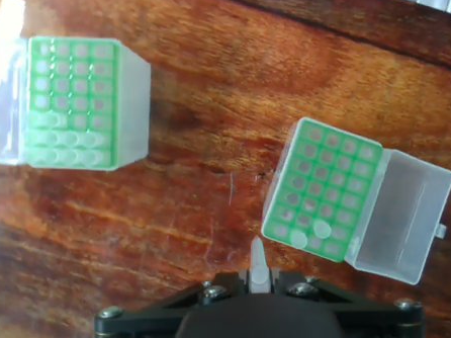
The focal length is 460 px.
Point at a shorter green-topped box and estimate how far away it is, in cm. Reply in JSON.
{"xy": [346, 207], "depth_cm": 44.7}
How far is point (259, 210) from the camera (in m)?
0.58
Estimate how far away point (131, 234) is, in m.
0.58
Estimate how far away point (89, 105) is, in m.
0.43
